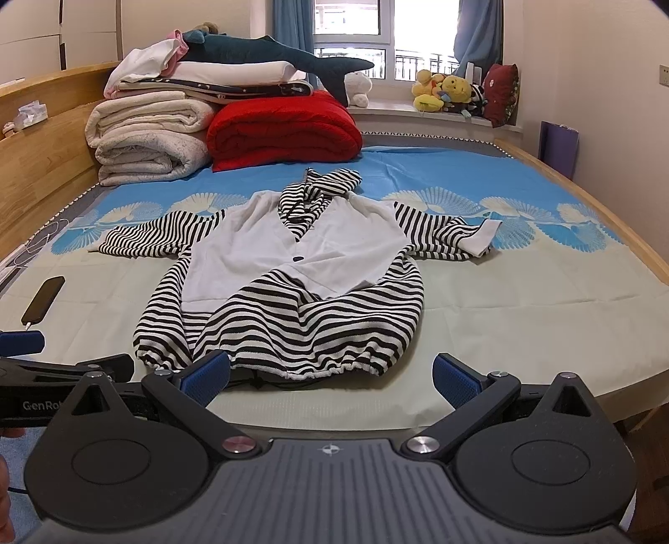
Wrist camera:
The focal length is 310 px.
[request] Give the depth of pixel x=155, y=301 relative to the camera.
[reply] 45.1 cm
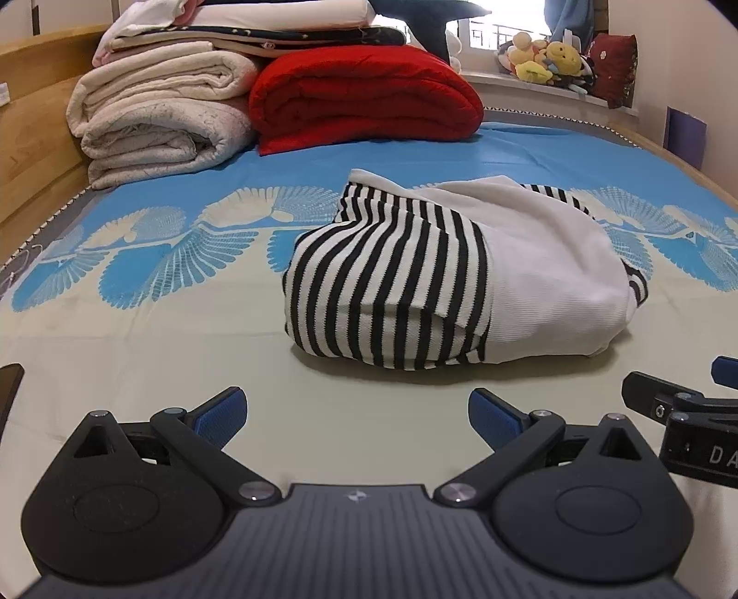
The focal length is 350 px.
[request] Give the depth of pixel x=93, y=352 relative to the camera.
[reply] 31.7 cm
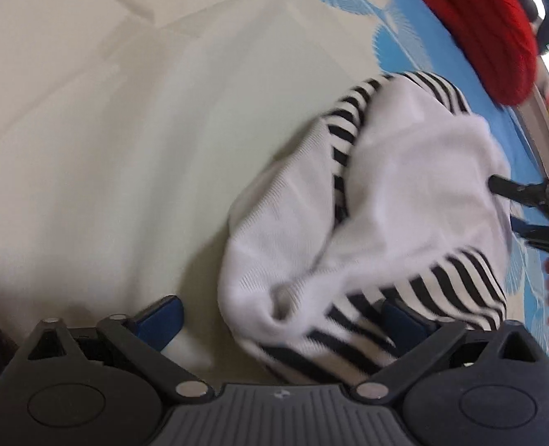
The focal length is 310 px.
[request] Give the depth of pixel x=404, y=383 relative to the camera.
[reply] 6.0 cm
